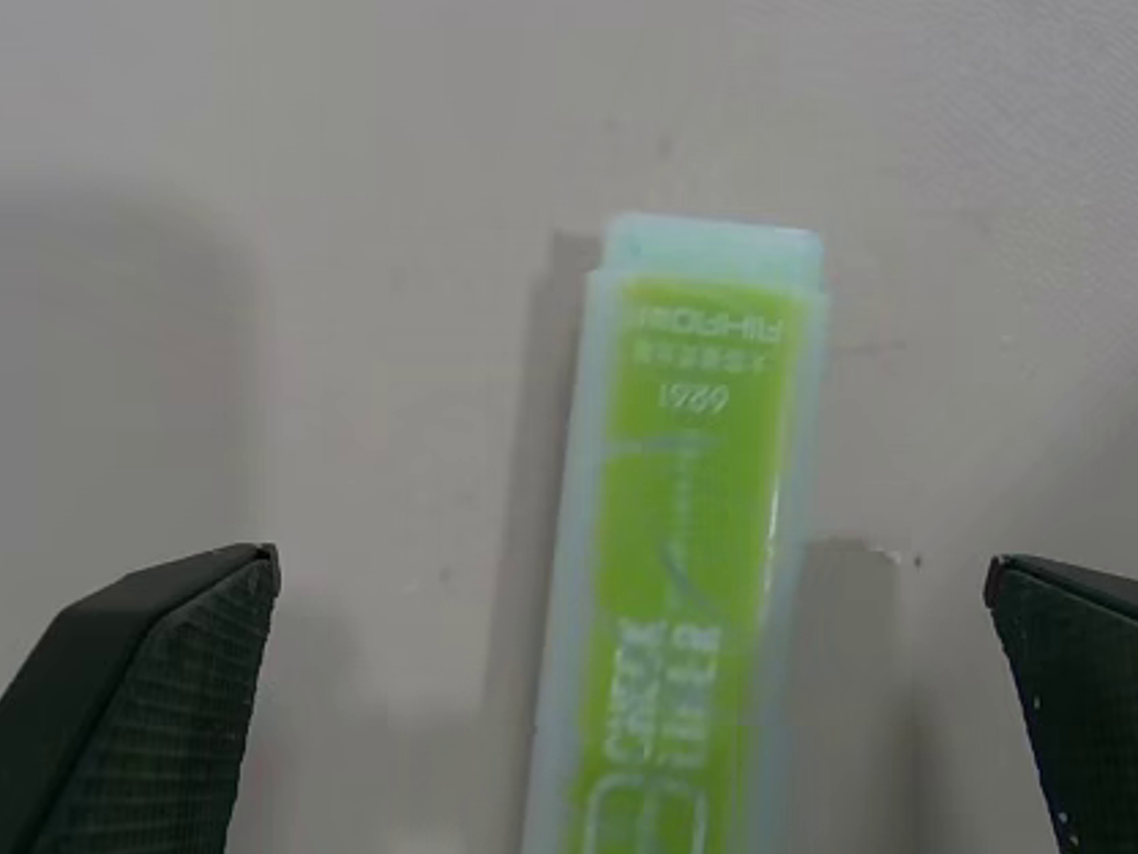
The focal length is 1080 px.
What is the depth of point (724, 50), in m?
0.116
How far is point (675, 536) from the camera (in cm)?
9.5
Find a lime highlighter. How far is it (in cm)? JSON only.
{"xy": [680, 533], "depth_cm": 9.5}
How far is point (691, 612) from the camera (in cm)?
9.4
